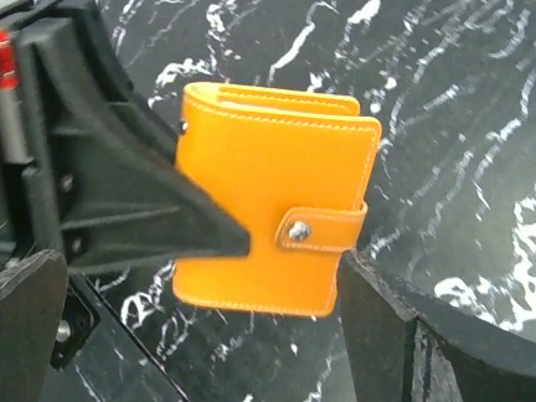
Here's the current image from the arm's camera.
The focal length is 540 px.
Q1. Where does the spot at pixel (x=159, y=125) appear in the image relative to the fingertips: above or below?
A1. above

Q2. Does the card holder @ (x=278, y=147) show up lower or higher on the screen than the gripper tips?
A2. higher

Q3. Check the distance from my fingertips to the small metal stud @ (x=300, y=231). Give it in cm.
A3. ~8.5 cm

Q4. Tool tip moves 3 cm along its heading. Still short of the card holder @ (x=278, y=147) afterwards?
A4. yes

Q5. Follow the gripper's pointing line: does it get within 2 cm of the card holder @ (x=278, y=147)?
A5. no

